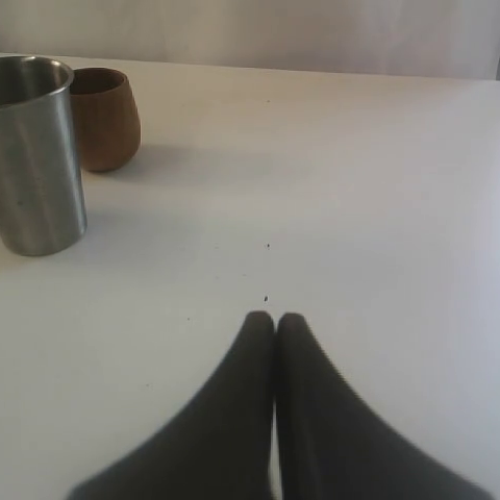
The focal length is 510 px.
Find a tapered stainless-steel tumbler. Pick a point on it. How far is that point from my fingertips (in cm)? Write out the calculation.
Where the fingertips would meet: at (276, 373), depth ≈ 12.0 cm
Tapered stainless-steel tumbler: at (16, 156), depth ≈ 31.3 cm
Forward = object depth - fingertip depth = 31.3 - 12.0 = 19.3 cm
Right of the fingertips ≈ -15.4 cm
Down from the fingertips ≈ -7.7 cm
Straight-line distance = √(forward² + right² + down²) = √(19.3² + (-15.4)² + (-7.7)²) = 25.9 cm
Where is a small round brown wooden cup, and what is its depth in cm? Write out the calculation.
Position in the image: (104, 117)
Edge pixels: (99, 68), (113, 170)
Size in the image = √((113 - 99)² + (170 - 68)²) = 103 px
True size ≈ 9.2 cm
Depth = focal length × true size / size in the image = 510 × 9.2 / 103 = 45.6 cm
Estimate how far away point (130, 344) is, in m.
0.303
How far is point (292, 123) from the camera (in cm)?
55.9
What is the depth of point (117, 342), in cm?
30.4
